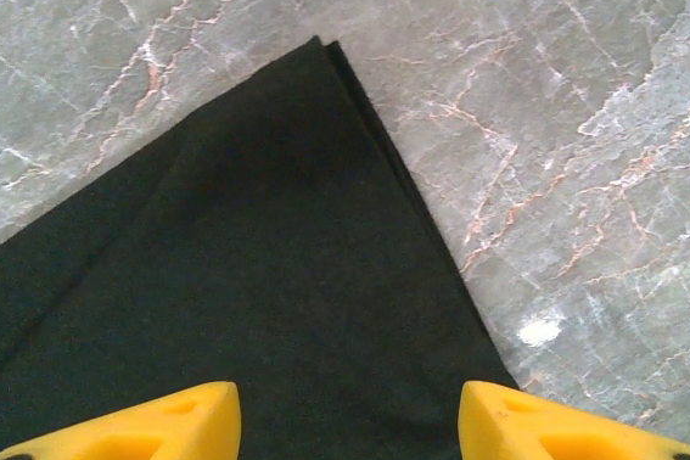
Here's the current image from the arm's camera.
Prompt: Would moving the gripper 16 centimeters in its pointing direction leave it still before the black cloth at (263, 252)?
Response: Nope

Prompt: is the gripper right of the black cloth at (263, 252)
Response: Yep

